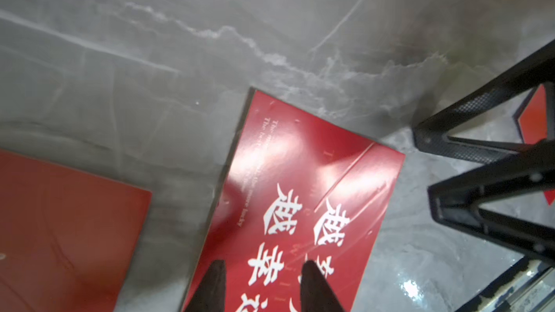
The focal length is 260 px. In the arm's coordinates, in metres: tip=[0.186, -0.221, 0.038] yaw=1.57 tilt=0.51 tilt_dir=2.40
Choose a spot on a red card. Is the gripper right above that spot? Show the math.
Red card: pixel (309, 184)
Where the gripper would land: (239, 238)
Gap right in the picture: about 0.036 m
Gap up in the picture: about 0.020 m
Picture right, in the arm's axes = (cos(yaw), sin(yaw)) = (cos(1.57), sin(1.57)) = (0.001, 1.000)
Picture up, in the arm's axes = (-sin(yaw), cos(yaw)) = (-1.000, 0.001)
Move = gap right * picture right + gap up * picture up = 0.036 * (0.001, 1.000) + 0.020 * (-1.000, 0.001) = (-0.020, 0.036) m
New position = tip + move = (0.186, -0.221) + (-0.020, 0.036) = (0.166, -0.185) m
Length of the move = sqrt((-0.020)^2 + 0.036^2) = 0.041 m
Lined up (within 0.02 m)? 0.041 >= 0.02, so no
